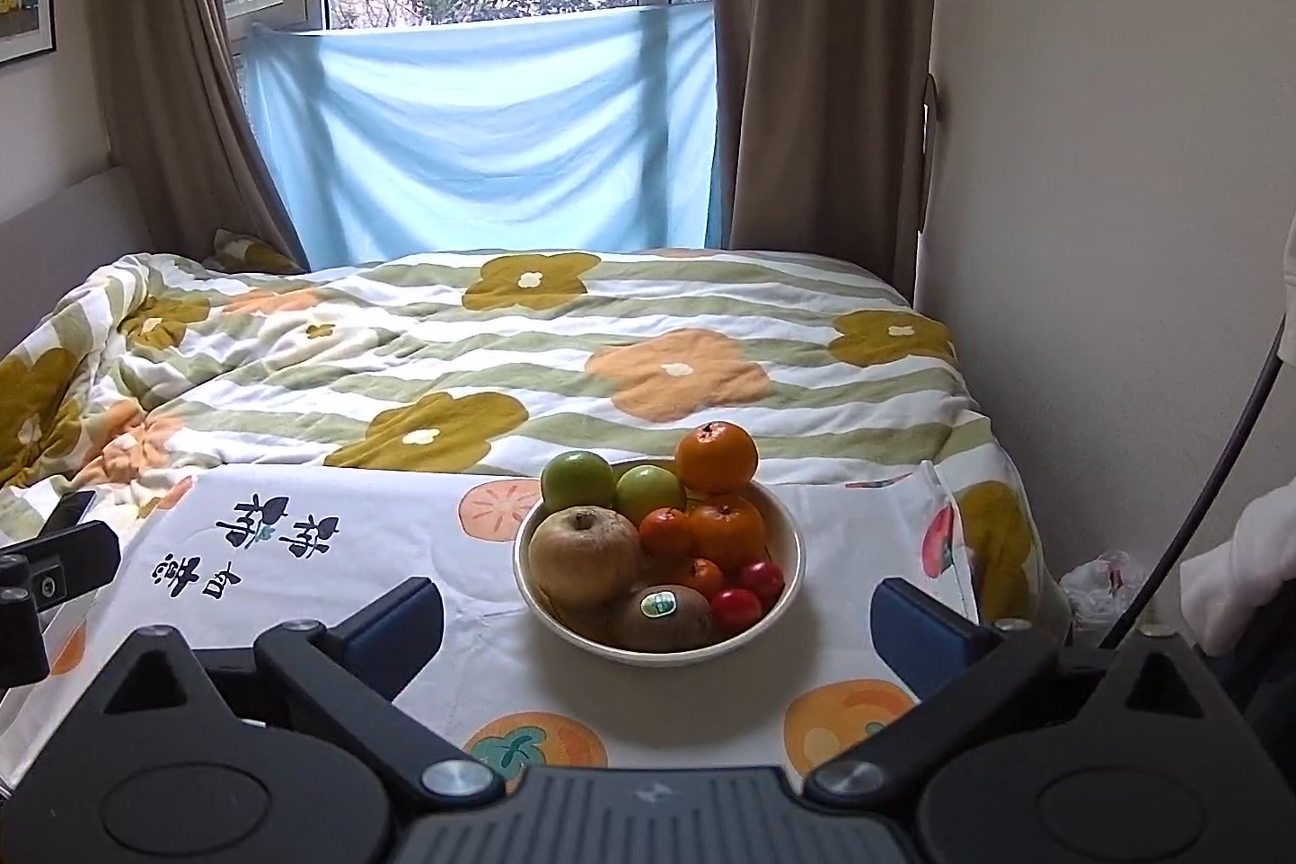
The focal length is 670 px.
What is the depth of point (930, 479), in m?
0.511
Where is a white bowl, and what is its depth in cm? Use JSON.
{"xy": [795, 560], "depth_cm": 43.7}
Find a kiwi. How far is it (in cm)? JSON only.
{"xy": [661, 614], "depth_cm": 38.4}
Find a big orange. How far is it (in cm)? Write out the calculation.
Position in the image: (715, 455)
Opposite edges: (675, 461), (758, 455)
Apparent span = sqrt((758 - 675)**2 + (461 - 455)**2) = 83 px
Actual span ~ 6.0 cm
Distance = focal length * actual span / apparent span = 670 * 6.0 / 83 = 48.4 cm
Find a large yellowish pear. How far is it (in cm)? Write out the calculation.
Position in the image: (585, 554)
Opposite edges: (527, 573), (642, 543)
Apparent span = sqrt((642 - 527)**2 + (573 - 543)**2) = 119 px
Actual span ~ 7.6 cm
Distance = focal length * actual span / apparent span = 670 * 7.6 / 119 = 42.8 cm
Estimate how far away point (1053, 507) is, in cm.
96.7
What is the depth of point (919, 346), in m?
1.072
